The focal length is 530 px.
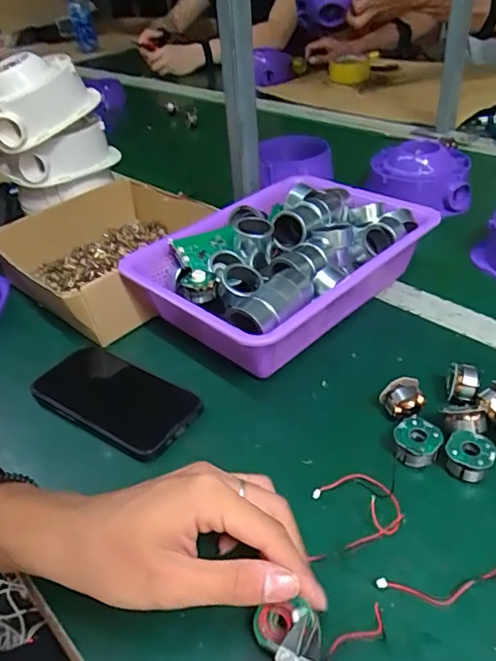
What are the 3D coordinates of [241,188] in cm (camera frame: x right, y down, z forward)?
(-0.7, -16.4, 61.3)

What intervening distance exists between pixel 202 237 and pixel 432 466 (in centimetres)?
29.6

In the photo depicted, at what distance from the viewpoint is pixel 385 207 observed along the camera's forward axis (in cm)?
53.5

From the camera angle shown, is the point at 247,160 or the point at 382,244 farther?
the point at 247,160

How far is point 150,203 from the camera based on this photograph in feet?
2.147

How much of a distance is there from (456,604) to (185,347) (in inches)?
11.95

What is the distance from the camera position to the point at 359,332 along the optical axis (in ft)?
1.663

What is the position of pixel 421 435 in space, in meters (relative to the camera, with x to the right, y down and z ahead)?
(0.126, 0.076, 0.382)

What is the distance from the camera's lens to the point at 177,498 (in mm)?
284

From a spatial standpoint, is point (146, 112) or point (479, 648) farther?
point (146, 112)

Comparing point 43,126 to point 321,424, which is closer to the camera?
point 321,424

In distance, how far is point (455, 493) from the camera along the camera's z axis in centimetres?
36.3

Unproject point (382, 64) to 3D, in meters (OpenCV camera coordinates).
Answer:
(0.279, -0.549, 1.098)

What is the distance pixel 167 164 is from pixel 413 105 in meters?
0.595

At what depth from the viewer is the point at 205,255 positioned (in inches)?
19.98

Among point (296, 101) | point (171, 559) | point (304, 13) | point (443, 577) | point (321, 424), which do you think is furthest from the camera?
point (296, 101)

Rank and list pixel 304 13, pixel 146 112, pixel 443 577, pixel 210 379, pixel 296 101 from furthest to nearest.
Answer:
pixel 146 112
pixel 296 101
pixel 304 13
pixel 210 379
pixel 443 577

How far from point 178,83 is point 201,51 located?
0.351 feet

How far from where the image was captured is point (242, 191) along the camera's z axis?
613 millimetres

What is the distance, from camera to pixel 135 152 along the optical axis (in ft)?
4.243

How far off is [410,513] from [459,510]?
0.032 m

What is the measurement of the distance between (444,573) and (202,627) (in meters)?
0.146

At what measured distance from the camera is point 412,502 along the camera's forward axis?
35.8 cm
